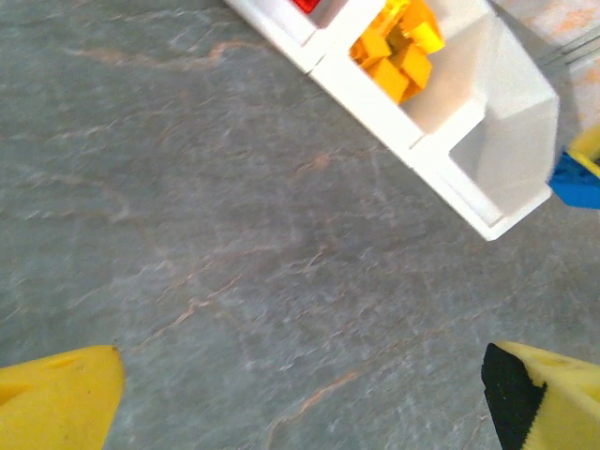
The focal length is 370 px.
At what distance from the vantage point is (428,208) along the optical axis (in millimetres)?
364

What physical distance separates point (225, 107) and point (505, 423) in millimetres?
244

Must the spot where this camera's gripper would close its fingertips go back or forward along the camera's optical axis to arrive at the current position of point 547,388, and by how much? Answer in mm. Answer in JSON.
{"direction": "back", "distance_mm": 24}

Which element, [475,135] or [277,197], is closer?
[277,197]

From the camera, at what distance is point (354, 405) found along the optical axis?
27.0cm

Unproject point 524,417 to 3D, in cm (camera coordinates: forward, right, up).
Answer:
(7.7, 4.8, -4.1)

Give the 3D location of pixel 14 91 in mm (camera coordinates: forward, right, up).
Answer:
(197, -151, 73)

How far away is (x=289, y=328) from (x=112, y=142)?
16.4 centimetres

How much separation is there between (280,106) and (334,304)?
0.525ft

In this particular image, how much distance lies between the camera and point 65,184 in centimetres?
20.1

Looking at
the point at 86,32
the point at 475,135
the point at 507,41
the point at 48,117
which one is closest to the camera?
the point at 48,117

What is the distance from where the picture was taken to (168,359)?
0.21 meters

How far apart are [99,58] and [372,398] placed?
30.0 cm

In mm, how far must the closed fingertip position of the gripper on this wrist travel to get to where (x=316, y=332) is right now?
178

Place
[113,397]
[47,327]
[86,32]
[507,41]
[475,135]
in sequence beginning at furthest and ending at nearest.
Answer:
[475,135] → [507,41] → [86,32] → [47,327] → [113,397]

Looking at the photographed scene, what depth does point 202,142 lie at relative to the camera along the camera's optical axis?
24.9 centimetres

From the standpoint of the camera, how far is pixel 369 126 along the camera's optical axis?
0.991ft

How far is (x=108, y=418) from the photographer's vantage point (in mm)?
90

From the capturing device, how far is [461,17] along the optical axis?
0.36 metres

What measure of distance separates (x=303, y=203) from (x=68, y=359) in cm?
21.5

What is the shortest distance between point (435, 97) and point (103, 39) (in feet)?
0.90

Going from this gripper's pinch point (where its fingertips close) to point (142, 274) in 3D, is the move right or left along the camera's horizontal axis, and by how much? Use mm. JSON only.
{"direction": "left", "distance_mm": 90}

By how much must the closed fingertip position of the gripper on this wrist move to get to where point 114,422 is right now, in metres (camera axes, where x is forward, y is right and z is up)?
(0.096, -0.095, -0.067)

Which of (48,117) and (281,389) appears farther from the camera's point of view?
(281,389)

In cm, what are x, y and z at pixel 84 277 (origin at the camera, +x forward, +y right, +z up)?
(19.6, -11.3, -2.7)

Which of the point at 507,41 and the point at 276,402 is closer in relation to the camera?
the point at 276,402

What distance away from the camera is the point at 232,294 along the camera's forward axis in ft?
0.78
